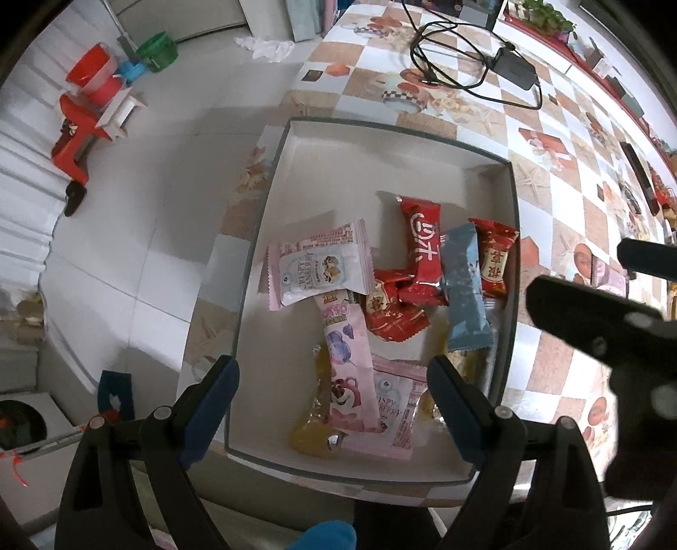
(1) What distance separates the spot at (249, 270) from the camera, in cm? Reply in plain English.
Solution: It's roughly 17.6 centimetres from the lens.
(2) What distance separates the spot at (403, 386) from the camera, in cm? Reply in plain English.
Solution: It's roughly 17.5 centimetres from the lens.
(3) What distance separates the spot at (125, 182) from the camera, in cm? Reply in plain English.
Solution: It's roughly 86.0 centimetres from the lens.
